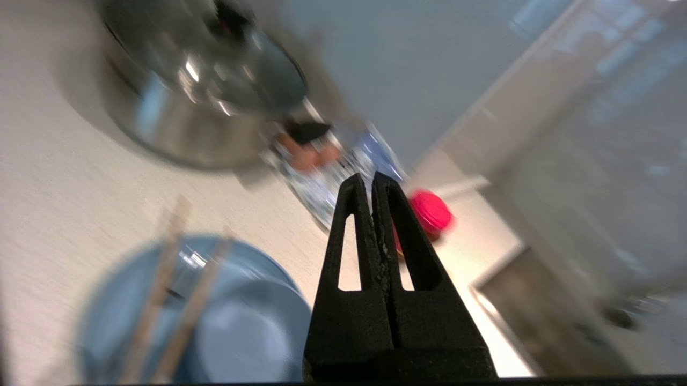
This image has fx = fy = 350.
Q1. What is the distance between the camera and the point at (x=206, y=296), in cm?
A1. approx. 34.1 cm

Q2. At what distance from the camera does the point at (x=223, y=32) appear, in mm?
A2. approx. 503 mm

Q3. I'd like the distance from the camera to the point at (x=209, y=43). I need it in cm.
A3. approx. 49.3 cm

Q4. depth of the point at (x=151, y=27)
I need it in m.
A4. approx. 0.435 m

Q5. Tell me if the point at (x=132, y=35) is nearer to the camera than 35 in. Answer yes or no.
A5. yes

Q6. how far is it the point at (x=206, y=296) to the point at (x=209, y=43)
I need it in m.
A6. approx. 0.358 m

